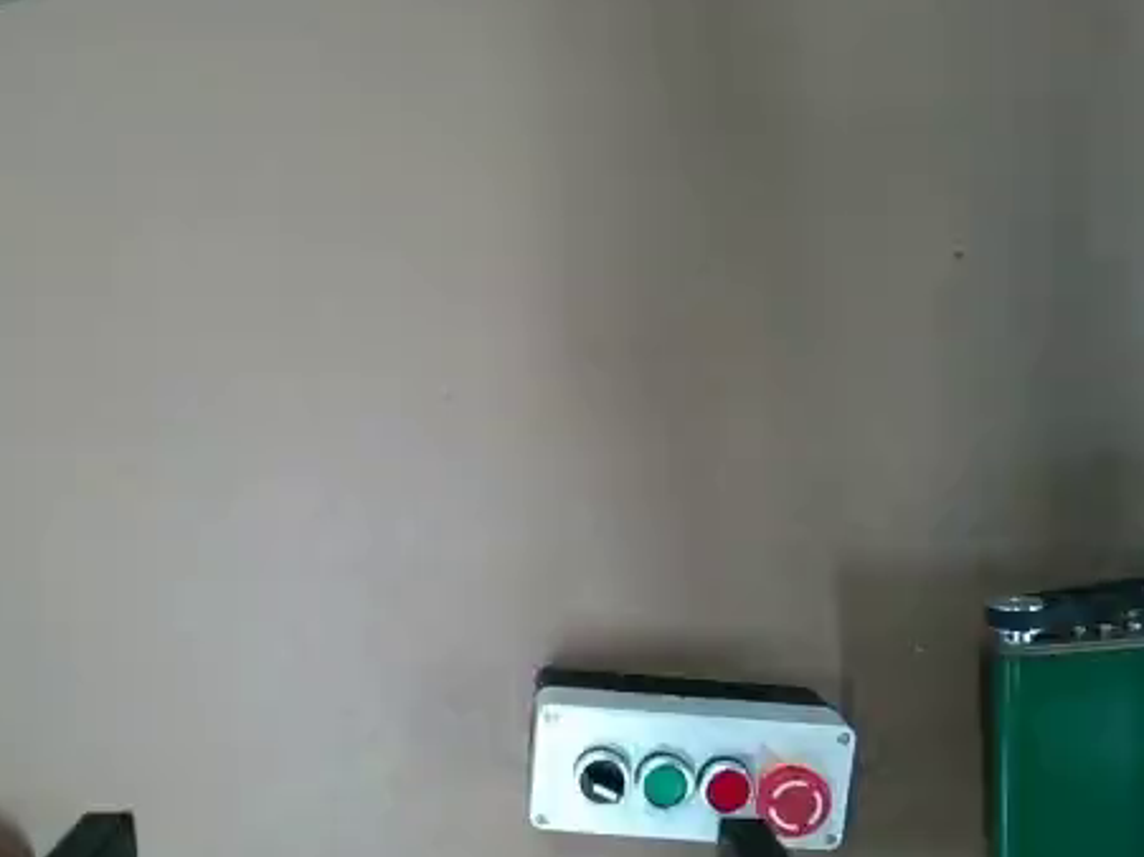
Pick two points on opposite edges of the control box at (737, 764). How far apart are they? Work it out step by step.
Real size ≈ 17.3 cm
Edges: (531, 747), (852, 774)
Size in pixels = √((852 - 531)² + (774 - 747)²) = 322 px
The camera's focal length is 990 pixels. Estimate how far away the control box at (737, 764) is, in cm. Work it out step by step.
Depth = focal length × real size / size in pixels = 990 × 17.3 / 322 = 53.2 cm
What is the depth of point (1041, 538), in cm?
57.4
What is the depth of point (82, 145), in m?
0.55
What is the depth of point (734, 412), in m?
0.57
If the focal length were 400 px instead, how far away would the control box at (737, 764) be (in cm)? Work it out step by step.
Depth = focal length × real size / size in pixels = 400 × 17.3 / 322 = 21.5 cm
